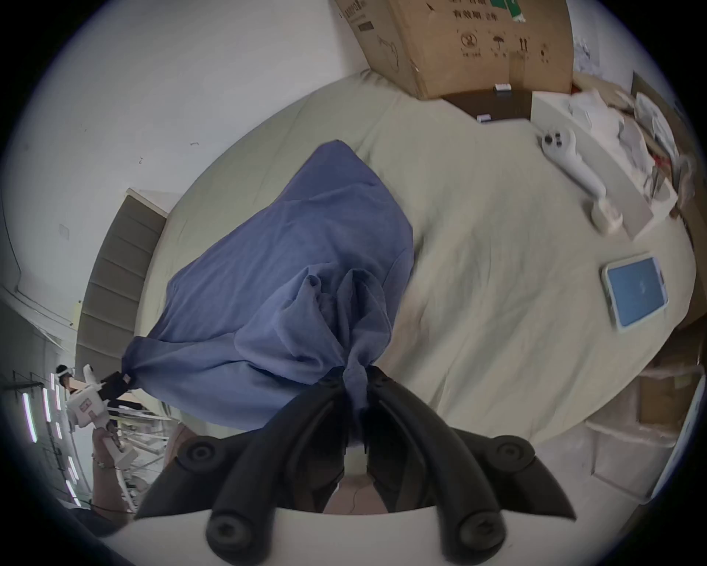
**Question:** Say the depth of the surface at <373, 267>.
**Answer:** about 213 mm

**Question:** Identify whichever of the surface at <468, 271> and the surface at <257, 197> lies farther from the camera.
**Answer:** the surface at <257, 197>

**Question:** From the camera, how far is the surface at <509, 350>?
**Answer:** about 147 mm

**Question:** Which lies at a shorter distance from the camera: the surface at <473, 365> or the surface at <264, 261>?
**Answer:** the surface at <473, 365>

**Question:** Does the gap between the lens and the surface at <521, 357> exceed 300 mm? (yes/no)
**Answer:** no

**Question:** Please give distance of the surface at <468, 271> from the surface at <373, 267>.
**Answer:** about 98 mm

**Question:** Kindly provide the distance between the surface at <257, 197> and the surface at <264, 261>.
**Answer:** about 196 mm

